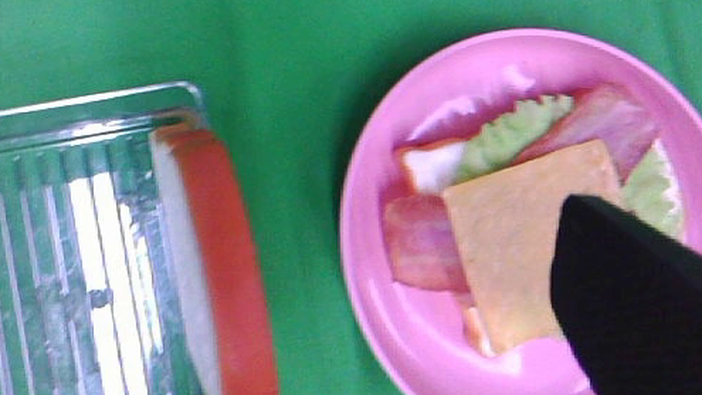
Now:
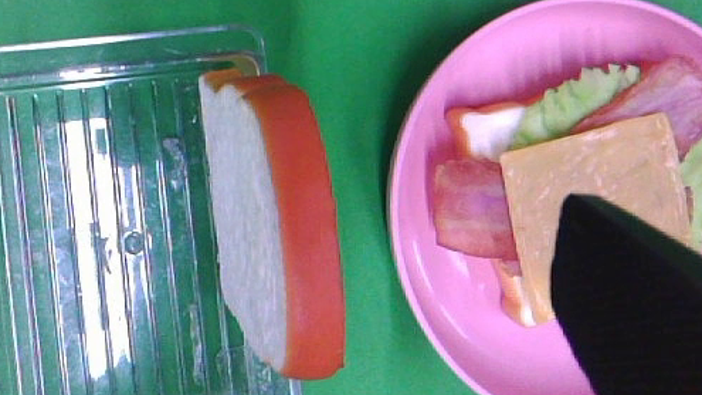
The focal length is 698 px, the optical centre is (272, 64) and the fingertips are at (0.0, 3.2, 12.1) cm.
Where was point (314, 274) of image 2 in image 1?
[240, 318]
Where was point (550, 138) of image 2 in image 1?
[492, 171]
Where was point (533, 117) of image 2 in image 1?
[474, 151]
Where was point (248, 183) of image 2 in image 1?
[182, 235]
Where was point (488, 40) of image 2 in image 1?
[425, 78]
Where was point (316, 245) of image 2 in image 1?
[239, 290]
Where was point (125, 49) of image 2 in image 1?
[77, 111]
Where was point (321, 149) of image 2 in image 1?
[239, 200]
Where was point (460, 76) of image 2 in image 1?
[403, 114]
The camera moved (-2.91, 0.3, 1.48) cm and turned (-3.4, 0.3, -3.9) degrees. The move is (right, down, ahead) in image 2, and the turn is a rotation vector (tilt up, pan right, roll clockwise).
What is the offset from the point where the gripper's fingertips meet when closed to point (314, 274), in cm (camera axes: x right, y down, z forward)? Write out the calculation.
Match in image 1: (240, 318)
Lens distortion: small
Without the rotation = (240, 318) rotated by (3.4, -0.3, 3.9) degrees = (222, 269)
Disparity in x = 222 - 314 = -92 px
Pixels from centre = 222 - 272 = -50 px
Depth = (focal length * move right - pixels from centre * move ahead) / disparity = (698 * (-2.91) - (-50) * 1.48) / (-92) = (-2031.18 - (-74)) / (-92) = -1957.18 / (-92) = 21.3 cm
Right of the camera = (x - centre x) * depth / focal length = (314 - 272) * 21.3 / 698 = 1.3 cm
Down from the camera = (y - centre y) * depth / focal length = (274 - 64) * 21.3 / 698 = 6.4 cm
Offset = (right, down, depth) - fingertips = (1.3, 6.4, 21.3) - (0.0, 3.2, 12.1) = (1.3, 3.2, 9.2) cm
Between the fingers? no
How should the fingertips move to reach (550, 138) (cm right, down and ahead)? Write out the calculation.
Match in image 1: (492, 171)
Lens distortion: small
Without the rotation = (492, 171) rotated by (3.4, -0.3, 3.9) degrees = (480, 143)
Disparity in x = 480 - 550 = -70 px
Pixels from centre = 480 - 272 = 208 px
Depth = (focal length * move right - pixels from centre * move ahead) / disparity = (698 * (-2.91) - 208 * 1.48) / (-70) = (-2031.18 - 307.84) / (-70) = -2339.02 / (-70) = 33.4 cm
Right of the camera = (x - centre x) * depth / focal length = (550 - 272) * 33.4 / 698 = 13.3 cm
Down from the camera = (y - centre y) * depth / focal length = (138 - 64) * 33.4 / 698 = 3.5 cm
Offset = (right, down, depth) - fingertips = (13.3, 3.5, 33.4) - (0.0, 3.2, 12.1) = (13.3, 0.3, 21.3) cm
Between the fingers? no
